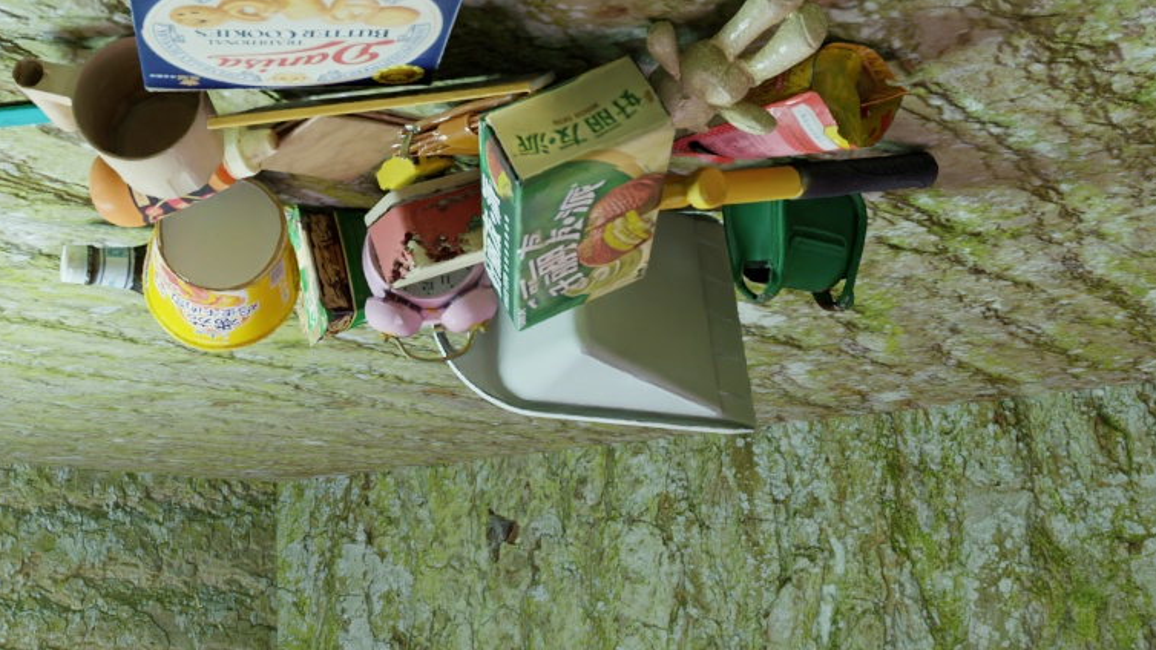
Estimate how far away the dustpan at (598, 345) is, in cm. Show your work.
Opposite edges: (446, 364), (746, 362)
Real span ≈ 27.1 cm
Apparent span = √((746 - 446)² + (364 - 362)²) = 300 px
Focal length ≈ 1410 px
Distance = focal length · real span / apparent span = 1410 · 27.1 / 300 = 127.4 cm
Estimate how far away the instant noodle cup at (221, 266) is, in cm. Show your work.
Opposite edges: (232, 185), (232, 350)
Real span ≈ 14.0 cm
Apparent span = 350 - 185 = 165 px
Distance = focal length · real span / apparent span = 1410 · 14.0 / 165 = 119.6 cm
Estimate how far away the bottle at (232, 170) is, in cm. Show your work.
Opposite edges: (89, 191), (275, 150)
Real span ≈ 14.4 cm
Apparent span = √((275 - 89)² + (191 - 150)²) = 190 px
Distance = focal length · real span / apparent span = 1410 · 14.4 / 190 = 106.9 cm
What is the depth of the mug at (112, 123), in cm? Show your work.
Opposite edges: (25, 57), (187, 194)
Real span ≈ 14.0 cm
Apparent span = √((187 - 25)² + (194 - 57)²) = 212 px
Distance = focal length · real span / apparent span = 1410 · 14.0 / 212 = 93.1 cm
